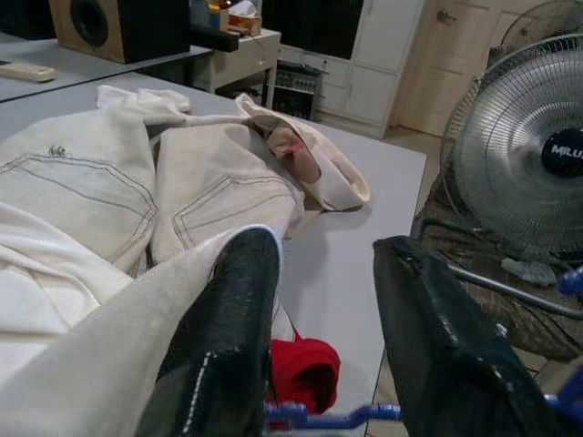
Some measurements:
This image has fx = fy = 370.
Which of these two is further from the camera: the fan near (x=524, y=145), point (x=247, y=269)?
The fan near (x=524, y=145) is deeper.
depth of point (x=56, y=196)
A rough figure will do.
Around 0.30 meters.
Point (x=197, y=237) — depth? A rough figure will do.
About 0.32 meters.
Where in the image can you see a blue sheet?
I'd need a view that shows the blue sheet, and this one doesn't.
